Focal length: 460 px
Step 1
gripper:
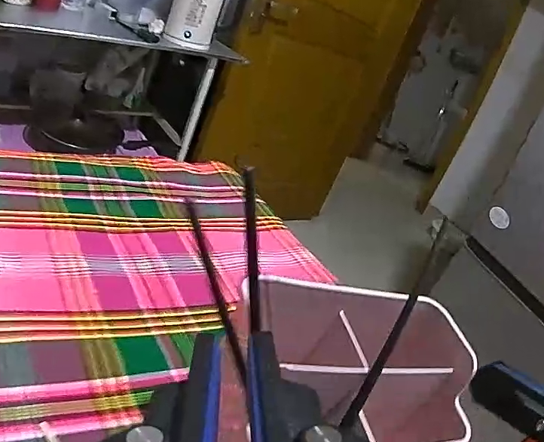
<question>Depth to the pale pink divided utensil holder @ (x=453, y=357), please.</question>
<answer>Approximately 0.9 ft</answer>
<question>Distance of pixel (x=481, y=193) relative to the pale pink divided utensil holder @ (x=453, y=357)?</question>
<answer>Approximately 9.2 ft</answer>
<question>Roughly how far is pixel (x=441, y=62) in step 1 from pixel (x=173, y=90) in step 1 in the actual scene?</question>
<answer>Approximately 9.1 ft</answer>
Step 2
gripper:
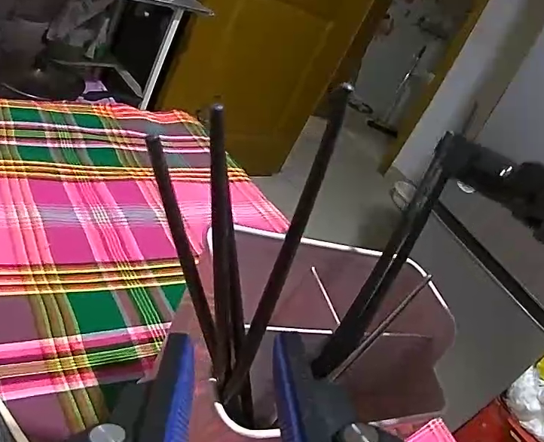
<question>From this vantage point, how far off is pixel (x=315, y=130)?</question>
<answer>Approximately 10.2 ft</answer>
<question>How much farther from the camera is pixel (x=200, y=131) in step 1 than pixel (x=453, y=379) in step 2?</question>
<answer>1.8 ft</answer>
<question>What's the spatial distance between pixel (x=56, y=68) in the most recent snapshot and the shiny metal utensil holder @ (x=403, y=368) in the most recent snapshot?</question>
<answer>Approximately 4.4 ft</answer>
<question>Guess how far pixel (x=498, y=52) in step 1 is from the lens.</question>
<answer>Approximately 8.5 ft</answer>
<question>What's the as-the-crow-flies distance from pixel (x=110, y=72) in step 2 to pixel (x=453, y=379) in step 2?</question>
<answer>Approximately 4.8 ft</answer>
